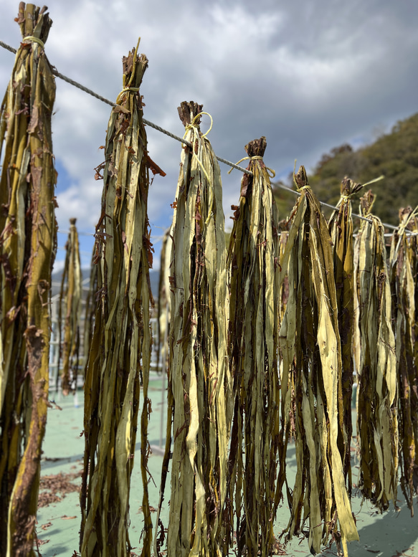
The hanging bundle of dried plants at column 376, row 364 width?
119 mm

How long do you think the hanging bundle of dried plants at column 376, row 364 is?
1100 mm

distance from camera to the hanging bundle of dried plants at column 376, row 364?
1971 mm

